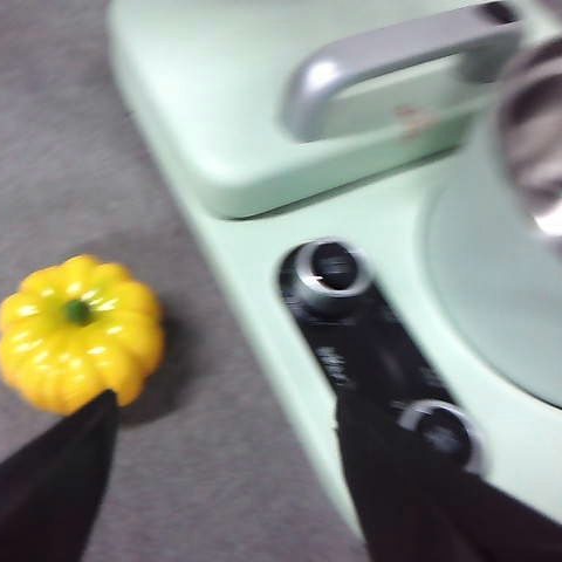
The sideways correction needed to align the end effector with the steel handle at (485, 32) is 0.125 metres to the right.
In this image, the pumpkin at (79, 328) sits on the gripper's left.
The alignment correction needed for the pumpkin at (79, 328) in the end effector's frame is 0.070 metres to the left and 0.040 metres down.
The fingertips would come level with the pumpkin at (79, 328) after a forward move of 0.121 metres.
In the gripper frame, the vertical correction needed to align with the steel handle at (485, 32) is 0.091 metres up.
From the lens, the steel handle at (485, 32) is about 0.255 metres away.
